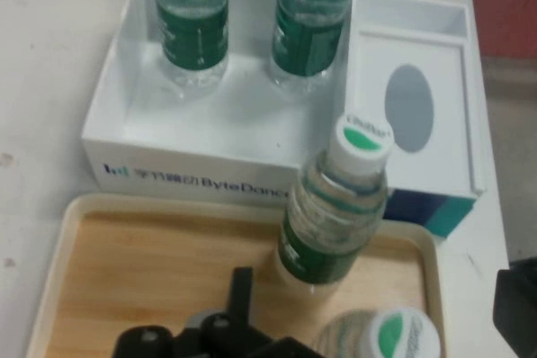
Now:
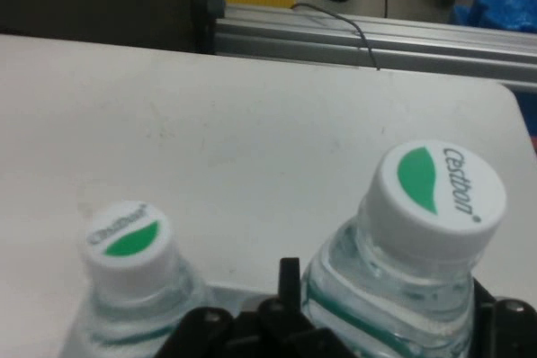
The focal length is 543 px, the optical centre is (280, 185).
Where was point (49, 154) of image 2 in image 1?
out of view
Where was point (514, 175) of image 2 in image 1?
out of view
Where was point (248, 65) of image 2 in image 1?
out of view
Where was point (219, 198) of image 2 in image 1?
out of view
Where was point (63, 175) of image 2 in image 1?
out of view
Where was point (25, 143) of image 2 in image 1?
out of view
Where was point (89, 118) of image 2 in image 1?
out of view
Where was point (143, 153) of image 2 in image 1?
out of view
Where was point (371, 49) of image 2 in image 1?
out of view
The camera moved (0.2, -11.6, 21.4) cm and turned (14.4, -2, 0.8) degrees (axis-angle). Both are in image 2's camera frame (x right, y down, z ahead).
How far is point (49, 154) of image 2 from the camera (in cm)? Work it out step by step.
Match in image 1: out of view, so can't triangulate
Depth by eye ≈ 46.9 cm
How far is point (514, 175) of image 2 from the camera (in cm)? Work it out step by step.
Match in image 1: out of view, so can't triangulate
Depth by eye ≈ 48.6 cm
